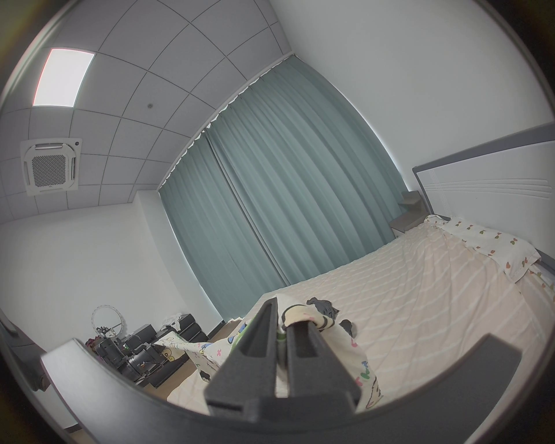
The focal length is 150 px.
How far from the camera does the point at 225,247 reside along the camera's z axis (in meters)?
2.069

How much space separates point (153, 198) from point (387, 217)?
3733mm

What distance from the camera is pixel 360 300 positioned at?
733mm

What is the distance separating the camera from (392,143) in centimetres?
105.4

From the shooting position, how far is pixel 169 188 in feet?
7.817

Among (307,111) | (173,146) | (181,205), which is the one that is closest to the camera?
(307,111)

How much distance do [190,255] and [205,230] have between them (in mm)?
680

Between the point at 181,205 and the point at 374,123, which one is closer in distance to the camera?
the point at 374,123

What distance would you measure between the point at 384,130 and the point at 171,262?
3.338m

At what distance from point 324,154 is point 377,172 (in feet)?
1.901

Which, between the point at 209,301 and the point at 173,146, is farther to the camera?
the point at 209,301

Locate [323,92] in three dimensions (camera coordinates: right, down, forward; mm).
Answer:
(529, -1483, 1330)

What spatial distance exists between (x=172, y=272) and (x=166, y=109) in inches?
93.74

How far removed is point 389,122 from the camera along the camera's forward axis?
0.886 m

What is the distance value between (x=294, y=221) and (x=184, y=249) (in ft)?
6.830

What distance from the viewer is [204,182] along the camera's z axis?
2.044m

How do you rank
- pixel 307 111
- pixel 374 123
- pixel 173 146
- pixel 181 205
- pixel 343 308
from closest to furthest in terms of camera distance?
pixel 343 308 < pixel 374 123 < pixel 307 111 < pixel 173 146 < pixel 181 205

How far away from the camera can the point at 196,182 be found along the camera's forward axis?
2.109 metres

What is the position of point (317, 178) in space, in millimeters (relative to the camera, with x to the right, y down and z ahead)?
(429, -463, 1517)

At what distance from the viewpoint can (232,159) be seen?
1833mm

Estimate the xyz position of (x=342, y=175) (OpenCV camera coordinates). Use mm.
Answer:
(668, -484, 1431)

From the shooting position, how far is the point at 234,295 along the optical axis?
216.6 centimetres

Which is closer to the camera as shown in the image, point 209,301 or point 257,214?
point 257,214
